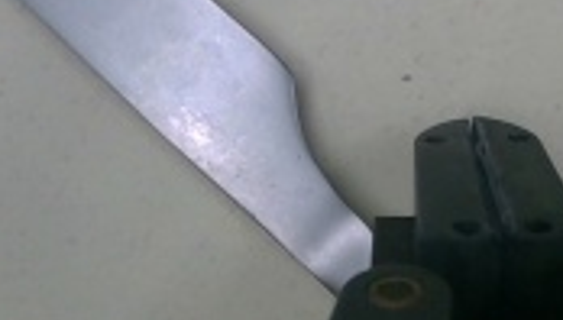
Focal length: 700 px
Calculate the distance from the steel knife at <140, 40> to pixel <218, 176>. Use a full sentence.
A string stretched from the steel knife at <140, 40> to pixel <218, 176> would measure 2.6 centimeters.

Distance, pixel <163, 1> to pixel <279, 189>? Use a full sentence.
As the crow flies, pixel <163, 1> to pixel <279, 189> is 3.7 centimeters.

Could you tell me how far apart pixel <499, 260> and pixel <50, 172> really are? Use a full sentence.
The estimated distance from pixel <50, 172> to pixel <499, 260> is 8.2 centimeters.

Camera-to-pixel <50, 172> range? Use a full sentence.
The distance from the camera to pixel <50, 172> is 12.7 centimeters.

